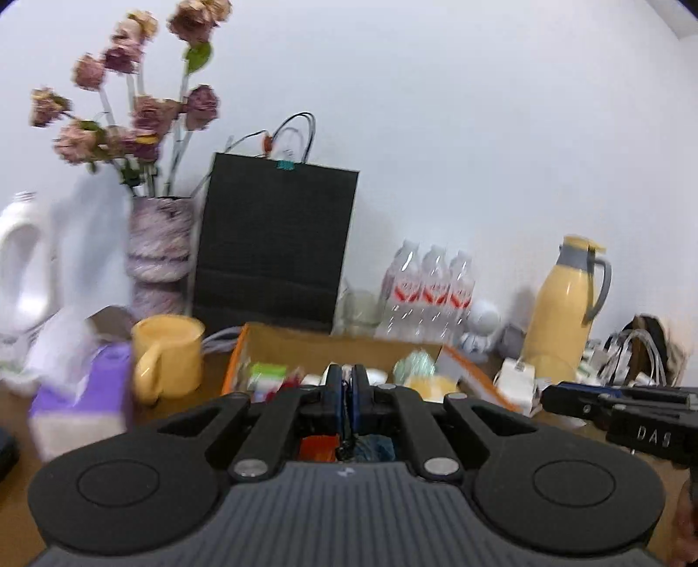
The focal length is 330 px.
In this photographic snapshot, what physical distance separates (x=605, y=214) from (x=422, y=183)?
0.613 meters

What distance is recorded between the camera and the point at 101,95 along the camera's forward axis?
468 mm

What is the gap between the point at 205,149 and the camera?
55.7 cm

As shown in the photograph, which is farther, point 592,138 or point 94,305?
point 592,138

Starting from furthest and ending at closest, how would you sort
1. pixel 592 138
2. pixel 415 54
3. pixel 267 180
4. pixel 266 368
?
pixel 592 138 → pixel 415 54 → pixel 267 180 → pixel 266 368

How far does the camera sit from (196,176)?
567 mm

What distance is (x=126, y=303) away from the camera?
0.605 meters

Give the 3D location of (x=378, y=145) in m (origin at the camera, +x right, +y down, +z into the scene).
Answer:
(0.061, -0.294, 0.604)

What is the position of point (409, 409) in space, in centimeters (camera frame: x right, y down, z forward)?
(1.7, 3.2, 8.5)

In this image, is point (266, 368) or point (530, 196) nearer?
point (266, 368)

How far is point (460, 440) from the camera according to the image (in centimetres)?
7.5

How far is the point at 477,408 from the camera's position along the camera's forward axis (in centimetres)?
8.4

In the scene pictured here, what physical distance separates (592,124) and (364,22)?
0.683 meters

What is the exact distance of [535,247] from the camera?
709 mm

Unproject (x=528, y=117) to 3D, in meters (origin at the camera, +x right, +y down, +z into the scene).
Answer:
(0.441, -0.428, 0.622)

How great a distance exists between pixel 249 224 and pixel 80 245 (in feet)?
1.501

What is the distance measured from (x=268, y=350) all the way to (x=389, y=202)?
1.220ft

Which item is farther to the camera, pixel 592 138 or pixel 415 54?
pixel 592 138

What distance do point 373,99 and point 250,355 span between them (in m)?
0.536

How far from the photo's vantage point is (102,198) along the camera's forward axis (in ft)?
1.785

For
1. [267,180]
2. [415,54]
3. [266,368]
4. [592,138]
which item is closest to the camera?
[266,368]

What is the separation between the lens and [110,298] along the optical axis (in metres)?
0.596

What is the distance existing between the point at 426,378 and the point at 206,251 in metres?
0.397
